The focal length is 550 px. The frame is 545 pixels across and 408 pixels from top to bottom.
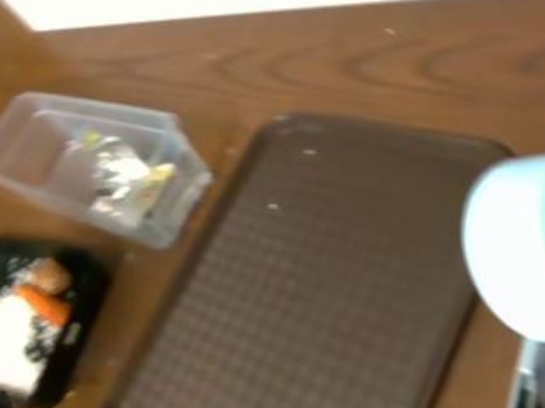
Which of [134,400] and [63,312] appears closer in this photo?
[134,400]

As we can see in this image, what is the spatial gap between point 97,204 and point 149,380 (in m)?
0.256

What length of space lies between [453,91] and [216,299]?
0.327 m

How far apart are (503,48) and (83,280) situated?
521 millimetres

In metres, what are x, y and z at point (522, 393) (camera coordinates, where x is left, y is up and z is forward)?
(-0.148, -0.113, 0.312)

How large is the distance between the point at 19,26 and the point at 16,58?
0.064m

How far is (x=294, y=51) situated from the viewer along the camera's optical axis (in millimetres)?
716

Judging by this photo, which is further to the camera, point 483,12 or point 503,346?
point 483,12

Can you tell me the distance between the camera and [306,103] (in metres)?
0.658

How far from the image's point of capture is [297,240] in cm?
55.6

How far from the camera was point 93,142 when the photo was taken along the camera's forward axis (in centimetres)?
65.2

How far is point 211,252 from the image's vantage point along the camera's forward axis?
59.9 cm

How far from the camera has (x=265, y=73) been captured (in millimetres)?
719

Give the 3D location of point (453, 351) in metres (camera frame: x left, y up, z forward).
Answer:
(-0.147, -0.120, 0.432)

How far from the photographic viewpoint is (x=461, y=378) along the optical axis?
42.0cm

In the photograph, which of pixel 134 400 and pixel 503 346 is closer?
pixel 503 346

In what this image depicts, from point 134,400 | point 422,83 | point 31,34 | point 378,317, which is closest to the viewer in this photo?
point 378,317

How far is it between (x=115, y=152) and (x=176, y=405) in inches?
11.81

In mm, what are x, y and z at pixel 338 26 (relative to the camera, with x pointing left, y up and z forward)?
(-84, 225, 704)

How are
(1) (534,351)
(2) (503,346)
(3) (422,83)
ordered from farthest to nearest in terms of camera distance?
(3) (422,83), (2) (503,346), (1) (534,351)

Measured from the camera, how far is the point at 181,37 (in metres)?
0.849

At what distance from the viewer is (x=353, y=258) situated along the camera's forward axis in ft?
1.694

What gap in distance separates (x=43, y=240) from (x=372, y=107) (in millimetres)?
466
